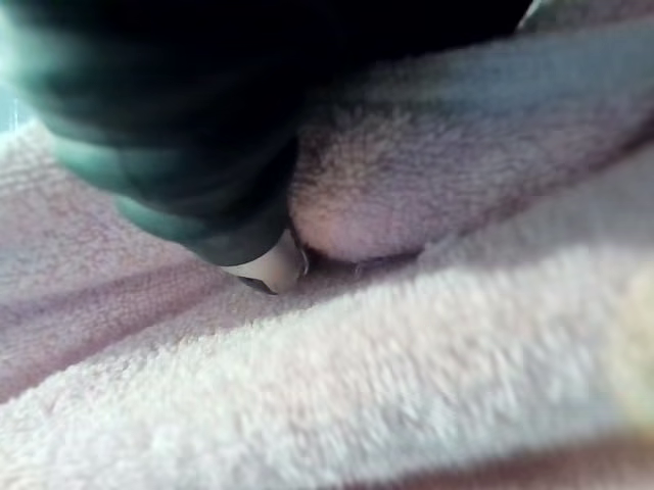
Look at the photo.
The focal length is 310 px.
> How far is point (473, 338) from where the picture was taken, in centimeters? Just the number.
8.3
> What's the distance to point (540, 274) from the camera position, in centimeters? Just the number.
8.1
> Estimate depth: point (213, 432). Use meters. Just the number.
0.083
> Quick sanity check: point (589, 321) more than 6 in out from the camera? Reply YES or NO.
NO.
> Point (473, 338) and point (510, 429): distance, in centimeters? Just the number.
2.2
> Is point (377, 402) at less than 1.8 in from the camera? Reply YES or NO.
NO.
